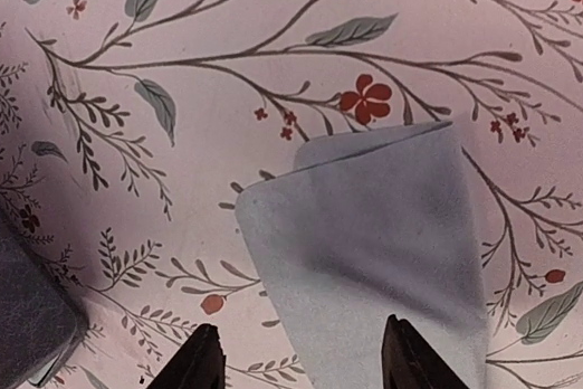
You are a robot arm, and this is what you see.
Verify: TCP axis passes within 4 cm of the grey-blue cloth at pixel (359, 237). Yes
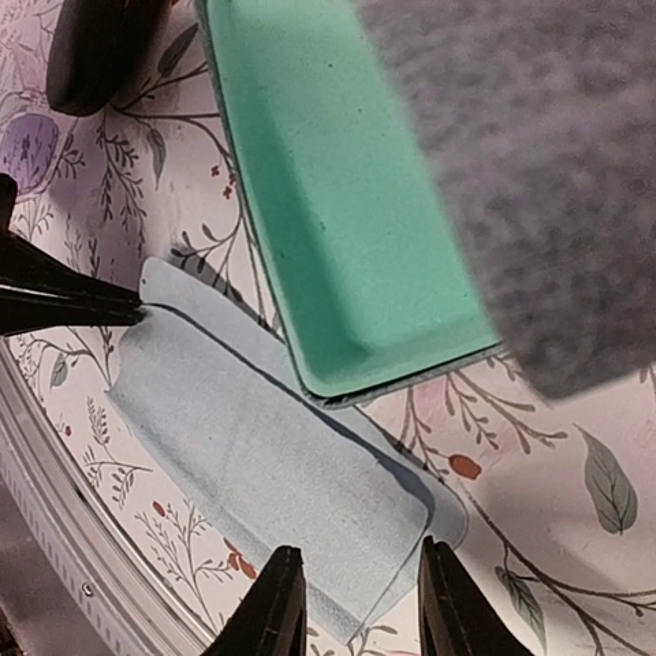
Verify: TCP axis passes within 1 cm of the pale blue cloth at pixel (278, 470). No
